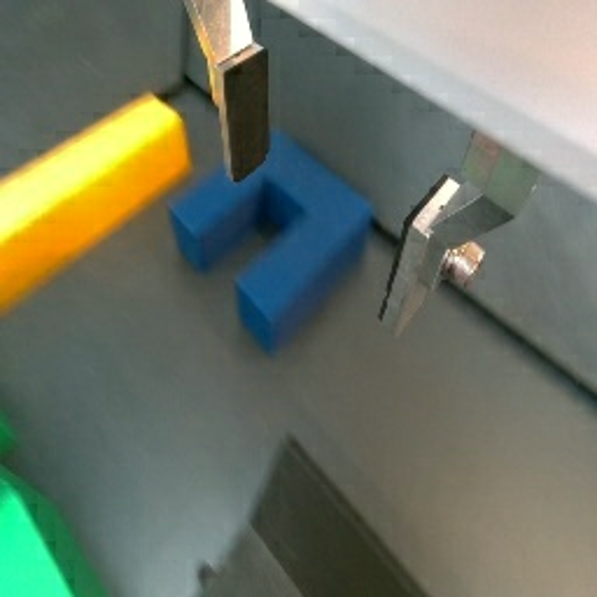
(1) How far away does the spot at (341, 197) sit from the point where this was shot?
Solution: Estimated at 25.4 centimetres.
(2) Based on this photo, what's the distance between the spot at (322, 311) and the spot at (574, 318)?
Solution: My estimate is 15.4 centimetres.
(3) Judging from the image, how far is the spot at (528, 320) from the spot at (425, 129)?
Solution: 12.0 centimetres
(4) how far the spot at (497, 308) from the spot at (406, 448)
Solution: 9.9 centimetres
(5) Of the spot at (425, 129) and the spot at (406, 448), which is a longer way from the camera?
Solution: The spot at (425, 129) is farther.
